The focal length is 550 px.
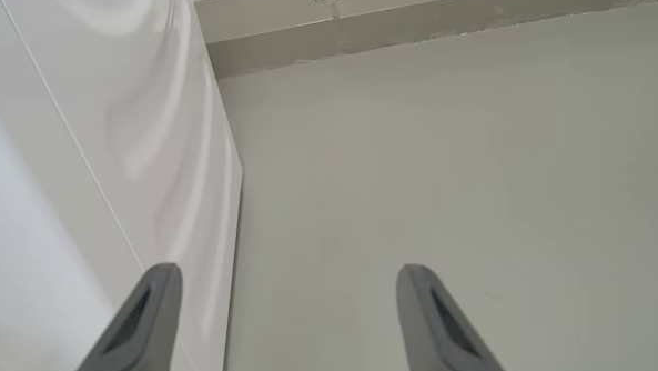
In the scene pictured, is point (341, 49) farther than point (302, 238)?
Yes

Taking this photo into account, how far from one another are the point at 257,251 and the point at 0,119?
45.6 centimetres

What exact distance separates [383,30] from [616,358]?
0.730 meters

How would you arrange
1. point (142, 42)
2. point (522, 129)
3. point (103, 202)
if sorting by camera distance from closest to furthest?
point (103, 202)
point (142, 42)
point (522, 129)

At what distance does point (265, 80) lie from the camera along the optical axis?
1.054m

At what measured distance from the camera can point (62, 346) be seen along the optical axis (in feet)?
1.072

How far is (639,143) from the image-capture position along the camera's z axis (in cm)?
73.6

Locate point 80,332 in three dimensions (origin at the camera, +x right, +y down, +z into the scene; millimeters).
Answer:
(-157, 92, 319)

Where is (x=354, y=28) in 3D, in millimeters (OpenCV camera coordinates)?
(42, -290, 1052)

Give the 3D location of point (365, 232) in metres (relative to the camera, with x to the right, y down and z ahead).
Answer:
(0.042, 0.059, 0.678)

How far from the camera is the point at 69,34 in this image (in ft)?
1.025

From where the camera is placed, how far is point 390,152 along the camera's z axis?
80.3 cm

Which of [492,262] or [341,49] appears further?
[341,49]

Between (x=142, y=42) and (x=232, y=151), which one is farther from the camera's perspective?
(x=232, y=151)

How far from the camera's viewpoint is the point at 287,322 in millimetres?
579

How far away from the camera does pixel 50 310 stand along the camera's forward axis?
0.999 ft

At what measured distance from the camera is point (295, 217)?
716 millimetres

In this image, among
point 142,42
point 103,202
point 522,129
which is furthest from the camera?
point 522,129

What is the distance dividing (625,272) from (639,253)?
0.032 metres

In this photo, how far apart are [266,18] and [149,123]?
0.722 meters

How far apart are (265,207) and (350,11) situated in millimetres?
492

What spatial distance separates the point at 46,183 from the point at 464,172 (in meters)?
0.578

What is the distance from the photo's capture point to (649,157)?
712 millimetres
